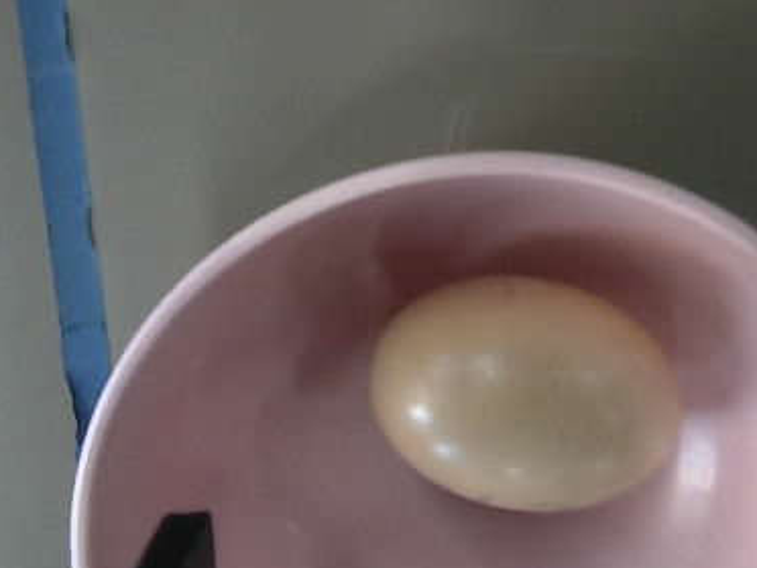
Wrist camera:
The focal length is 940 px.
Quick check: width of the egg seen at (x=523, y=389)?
5.8cm
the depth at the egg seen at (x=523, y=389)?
16.6cm
